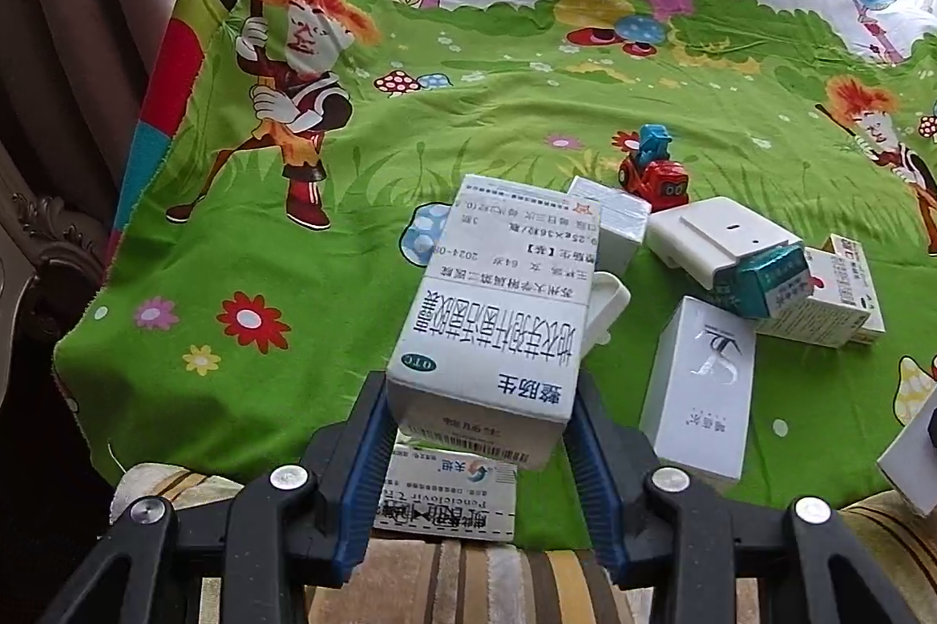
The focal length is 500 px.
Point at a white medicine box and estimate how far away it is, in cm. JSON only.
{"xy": [498, 343], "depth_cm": 10.7}
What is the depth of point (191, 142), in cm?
26.6
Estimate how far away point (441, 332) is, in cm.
11.0
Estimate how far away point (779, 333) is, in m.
0.24
